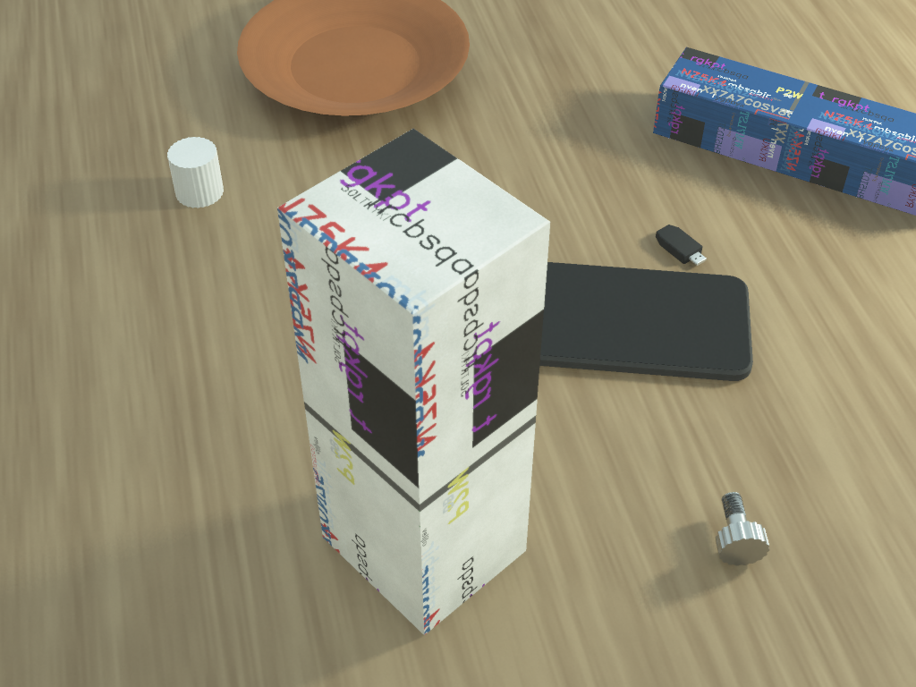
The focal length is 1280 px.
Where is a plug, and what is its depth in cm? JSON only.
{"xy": [680, 245], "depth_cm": 75.6}
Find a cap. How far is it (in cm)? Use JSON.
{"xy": [195, 172], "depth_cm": 76.7}
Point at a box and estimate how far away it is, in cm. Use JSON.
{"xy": [419, 368], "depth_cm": 45.4}
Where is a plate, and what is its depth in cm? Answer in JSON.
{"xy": [352, 53], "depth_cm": 88.9}
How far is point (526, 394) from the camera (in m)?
0.527
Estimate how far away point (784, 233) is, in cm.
77.3
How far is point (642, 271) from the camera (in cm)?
74.0
